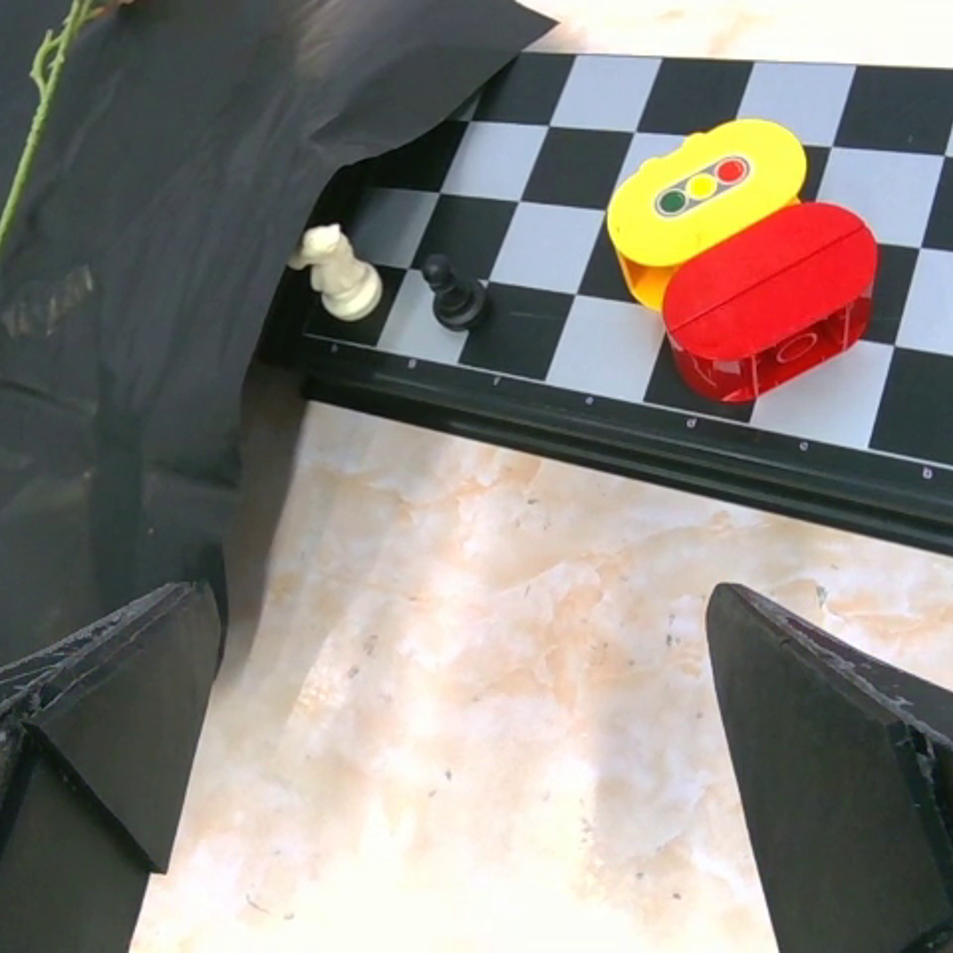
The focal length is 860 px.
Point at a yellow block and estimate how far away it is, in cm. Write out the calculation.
Pixel: (707, 189)
Edges: (620, 260), (785, 129)
Apparent size = √((785 - 620)² + (260 - 129)²) = 211 px
Real size ≈ 6.6 cm
Distance from the camera = focal length × real size / apparent size = 860 × 6.6 / 211 = 26.9 cm
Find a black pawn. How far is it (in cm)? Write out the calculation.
Pixel: (461, 296)
Edges: (423, 275), (481, 320)
Apparent size = √((481 - 423)² + (320 - 275)²) = 73 px
Real size ≈ 2.7 cm
Distance from the camera = focal length × real size / apparent size = 860 × 2.7 / 73 = 31.8 cm
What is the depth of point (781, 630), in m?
0.12
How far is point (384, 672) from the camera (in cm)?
32.9
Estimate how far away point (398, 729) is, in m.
0.32
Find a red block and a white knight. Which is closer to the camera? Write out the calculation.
Red block: at (765, 298), depth ≈ 25.2 cm
White knight: at (344, 278), depth ≈ 32.4 cm
Depths: 25.2 < 32.4
Closer to the camera: red block
